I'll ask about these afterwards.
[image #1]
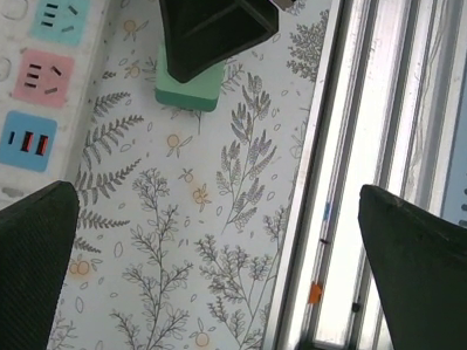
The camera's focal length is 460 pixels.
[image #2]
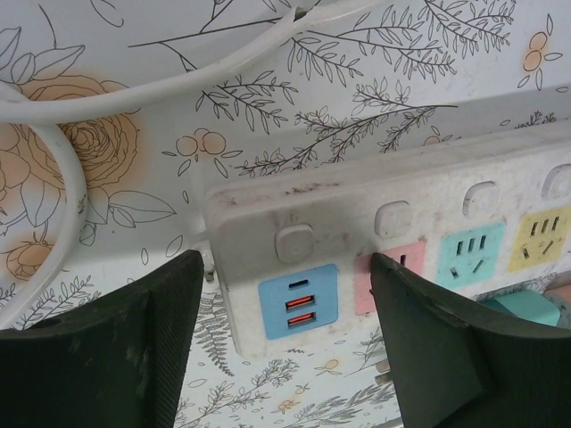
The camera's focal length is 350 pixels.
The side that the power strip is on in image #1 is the left.
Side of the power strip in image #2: right.
